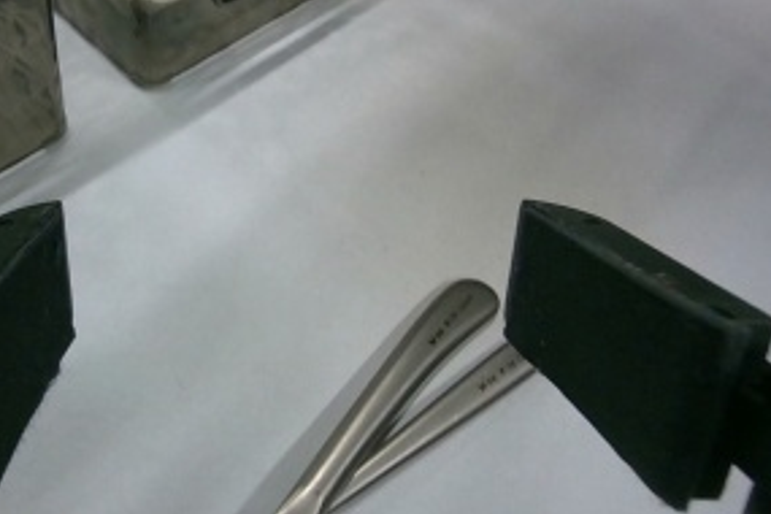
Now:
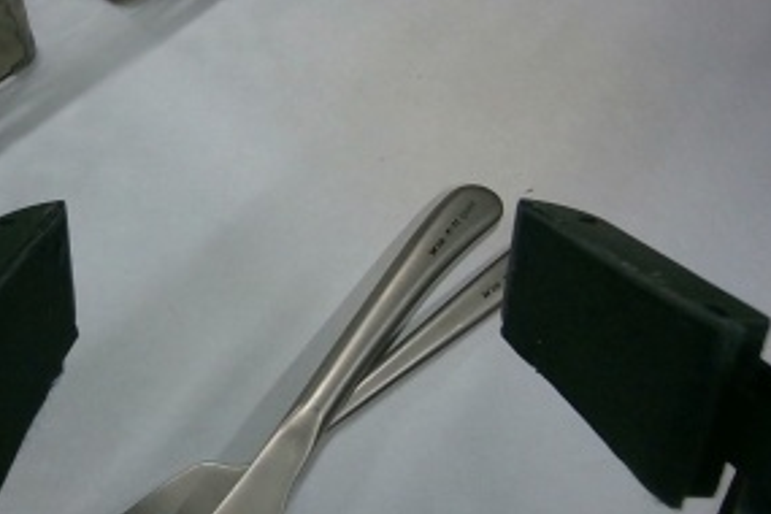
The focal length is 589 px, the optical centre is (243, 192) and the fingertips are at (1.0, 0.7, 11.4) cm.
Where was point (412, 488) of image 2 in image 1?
out of view
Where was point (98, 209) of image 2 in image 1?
[115, 280]
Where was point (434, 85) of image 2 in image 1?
[435, 182]
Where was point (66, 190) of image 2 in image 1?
[85, 260]
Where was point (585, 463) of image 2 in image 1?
out of view
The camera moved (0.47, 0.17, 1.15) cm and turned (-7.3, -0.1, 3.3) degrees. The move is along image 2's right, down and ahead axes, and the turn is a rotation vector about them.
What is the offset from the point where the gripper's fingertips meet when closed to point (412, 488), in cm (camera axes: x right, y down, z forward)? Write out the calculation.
Same point in image 1: out of view, so can't triangulate
Depth: about 16.6 cm
Right of the camera = (x - centre x) * depth / focal length = (412 - 243) * 16.6 / 589 = 4.8 cm
Down from the camera = (y - centre y) * depth / focal length = (488 - 192) * 16.6 / 589 = 8.3 cm
Offset = (right, down, depth) - fingertips = (4.8, 8.3, 16.6) - (1.0, 0.7, 11.4) = (3.8, 7.6, 5.2) cm
Is that point where the fingertips would close? no
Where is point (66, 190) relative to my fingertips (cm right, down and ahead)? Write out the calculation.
Same point in image 1: (85, 260)
Lens distortion: small
With the camera's turn undone = (85, 260) rotated by (7.3, 0.1, -3.3) degrees = (89, 194)
Disparity in x = 89 - 66 = 23 px
Pixels from centre = 89 - 243 = -154 px
Depth = (focal length * move right - pixels from centre * move ahead) / disparity = (589 * 0.47 - (-154) * 1.15) / 23 = (276.83 - (-177.1)) / 23 = 453.93 / 23 = 19.7 cm
Right of the camera = (x - centre x) * depth / focal length = (66 - 243) * 19.7 / 589 = -5.9 cm
Down from the camera = (y - centre y) * depth / focal length = (190 - 192) * 19.7 / 589 = -0.1 cm
Offset = (right, down, depth) - fingertips = (-5.9, -0.1, 19.7) - (1.0, 0.7, 11.4) = (-6.9, -0.8, 8.3) cm
Is that point where the fingertips would close? no
